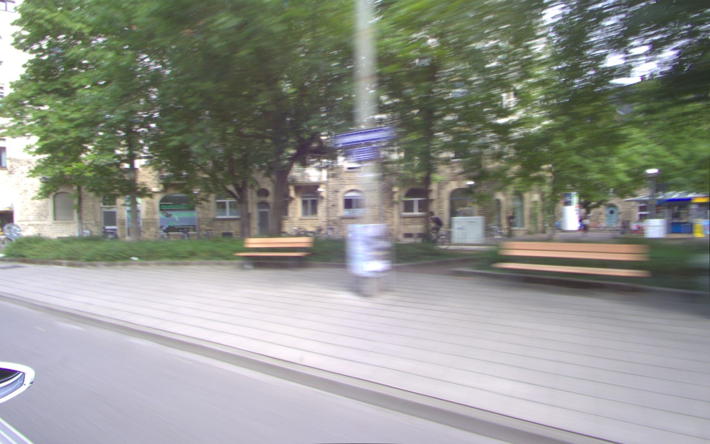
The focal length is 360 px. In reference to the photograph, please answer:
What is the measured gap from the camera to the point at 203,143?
10123 millimetres

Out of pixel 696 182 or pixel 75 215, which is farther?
pixel 75 215

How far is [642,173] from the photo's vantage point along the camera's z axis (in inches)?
805

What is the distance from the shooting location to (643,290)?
5.89m

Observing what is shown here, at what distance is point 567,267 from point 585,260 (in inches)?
32.9

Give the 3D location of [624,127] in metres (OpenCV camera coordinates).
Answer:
(5.88, -2.13, 7.95)

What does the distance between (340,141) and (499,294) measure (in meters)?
3.82

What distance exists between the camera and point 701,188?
2042cm

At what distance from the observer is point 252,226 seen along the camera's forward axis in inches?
1157

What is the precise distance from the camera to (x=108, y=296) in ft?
23.7

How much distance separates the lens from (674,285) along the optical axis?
19.1ft

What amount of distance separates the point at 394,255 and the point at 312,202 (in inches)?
840

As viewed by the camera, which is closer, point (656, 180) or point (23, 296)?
point (23, 296)

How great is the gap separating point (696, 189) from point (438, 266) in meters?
18.3

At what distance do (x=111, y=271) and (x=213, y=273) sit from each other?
334cm

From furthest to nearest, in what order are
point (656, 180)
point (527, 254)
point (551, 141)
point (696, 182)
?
point (656, 180) > point (696, 182) > point (551, 141) > point (527, 254)

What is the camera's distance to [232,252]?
11.2 metres

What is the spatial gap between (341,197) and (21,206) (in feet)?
74.3

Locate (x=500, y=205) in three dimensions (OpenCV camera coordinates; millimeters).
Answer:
(10666, -1625, 26713)

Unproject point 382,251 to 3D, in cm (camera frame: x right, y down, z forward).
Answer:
(50, 40, 658)

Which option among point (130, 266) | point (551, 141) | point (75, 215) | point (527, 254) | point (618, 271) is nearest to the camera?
point (618, 271)

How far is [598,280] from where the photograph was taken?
21.5 ft
